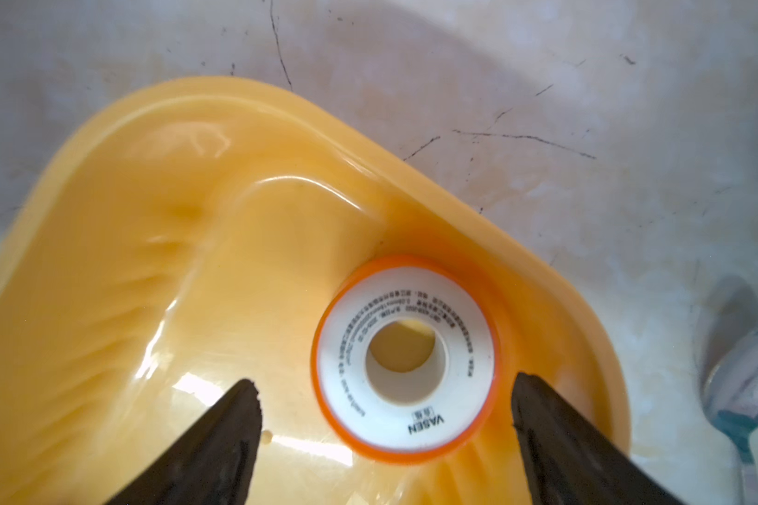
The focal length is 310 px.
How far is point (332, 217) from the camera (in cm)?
14.4
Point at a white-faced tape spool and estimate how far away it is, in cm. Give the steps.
Pixel: (427, 404)
Opposite edges: (313, 359), (494, 359)
Size in the image = 494 − 313 = 181 px
Actual size ≈ 7.0 cm
Distance from the camera = focal length × actual size / size in the image = 310 × 7.0 / 181 = 12.0 cm
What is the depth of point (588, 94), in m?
0.142
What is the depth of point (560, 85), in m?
0.142
